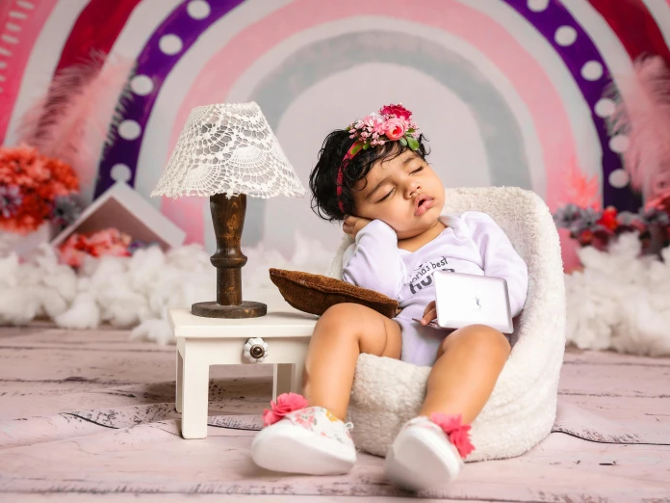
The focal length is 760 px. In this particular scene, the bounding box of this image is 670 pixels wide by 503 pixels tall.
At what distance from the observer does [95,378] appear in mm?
1912

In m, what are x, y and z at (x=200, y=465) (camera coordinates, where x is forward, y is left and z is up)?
(1.21, 0.21, -0.34)

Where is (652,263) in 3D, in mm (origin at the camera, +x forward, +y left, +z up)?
(2530, -1071, -41)

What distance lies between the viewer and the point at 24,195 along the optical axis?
9.18 feet

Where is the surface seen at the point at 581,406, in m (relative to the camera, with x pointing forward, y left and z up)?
(1.72, -0.57, -0.35)

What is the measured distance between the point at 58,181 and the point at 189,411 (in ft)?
5.59

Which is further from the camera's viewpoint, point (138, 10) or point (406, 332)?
point (138, 10)

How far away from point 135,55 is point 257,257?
873mm

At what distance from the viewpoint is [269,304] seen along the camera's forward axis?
172 centimetres

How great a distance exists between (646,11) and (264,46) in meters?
1.42

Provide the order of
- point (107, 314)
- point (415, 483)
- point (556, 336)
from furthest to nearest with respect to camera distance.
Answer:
point (107, 314), point (556, 336), point (415, 483)

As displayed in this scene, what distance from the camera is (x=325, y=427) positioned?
1125 millimetres

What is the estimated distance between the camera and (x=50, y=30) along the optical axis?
9.13 ft

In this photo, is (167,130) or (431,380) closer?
(431,380)

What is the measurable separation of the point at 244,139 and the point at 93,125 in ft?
4.99

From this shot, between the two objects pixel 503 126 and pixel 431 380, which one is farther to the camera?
pixel 503 126

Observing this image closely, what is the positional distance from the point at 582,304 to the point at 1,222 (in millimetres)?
2074

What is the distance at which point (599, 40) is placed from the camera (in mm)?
2766

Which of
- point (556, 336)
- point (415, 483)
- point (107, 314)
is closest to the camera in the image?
point (415, 483)

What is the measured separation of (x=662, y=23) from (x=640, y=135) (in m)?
0.42

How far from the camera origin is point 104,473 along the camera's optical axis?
1166 millimetres

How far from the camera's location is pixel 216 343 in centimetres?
138

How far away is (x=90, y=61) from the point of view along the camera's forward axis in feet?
9.19
